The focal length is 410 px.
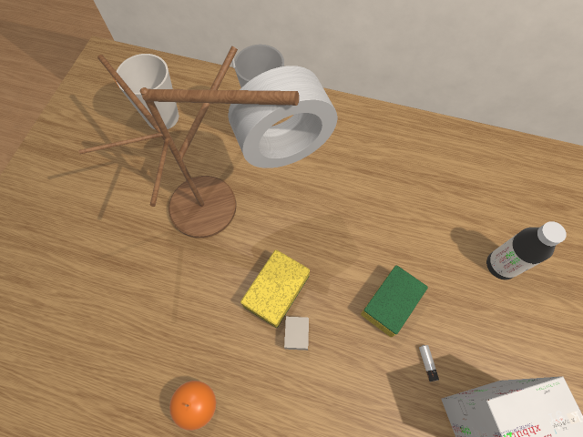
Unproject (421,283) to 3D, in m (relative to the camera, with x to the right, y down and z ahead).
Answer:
(0.198, 0.099, 0.622)

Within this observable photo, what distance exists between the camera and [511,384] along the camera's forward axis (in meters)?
0.519

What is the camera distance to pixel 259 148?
0.458 m

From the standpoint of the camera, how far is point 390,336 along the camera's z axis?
2.049 feet

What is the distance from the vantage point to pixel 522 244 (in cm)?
57.1

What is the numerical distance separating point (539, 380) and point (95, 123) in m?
0.840

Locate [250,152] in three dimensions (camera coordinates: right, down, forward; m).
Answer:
(-0.045, -0.072, 0.446)

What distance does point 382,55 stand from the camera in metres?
0.789

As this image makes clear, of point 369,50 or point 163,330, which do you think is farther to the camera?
point 369,50

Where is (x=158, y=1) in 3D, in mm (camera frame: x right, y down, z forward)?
(-271, -444, 832)

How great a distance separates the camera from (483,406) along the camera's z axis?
463mm

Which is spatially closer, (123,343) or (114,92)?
(123,343)

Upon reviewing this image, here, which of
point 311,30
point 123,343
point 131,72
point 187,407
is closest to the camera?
point 187,407

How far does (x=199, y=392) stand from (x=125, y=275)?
0.791ft

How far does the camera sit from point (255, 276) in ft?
2.204

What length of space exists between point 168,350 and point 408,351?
1.210 feet

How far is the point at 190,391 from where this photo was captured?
55.4 centimetres

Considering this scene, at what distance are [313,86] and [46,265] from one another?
55.1cm

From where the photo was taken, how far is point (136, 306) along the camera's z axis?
65.5 centimetres

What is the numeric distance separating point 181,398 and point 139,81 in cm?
51.0

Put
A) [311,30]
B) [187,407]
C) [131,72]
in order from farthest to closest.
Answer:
[311,30] > [131,72] > [187,407]

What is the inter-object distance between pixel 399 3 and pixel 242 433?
2.364ft

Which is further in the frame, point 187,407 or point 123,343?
point 123,343
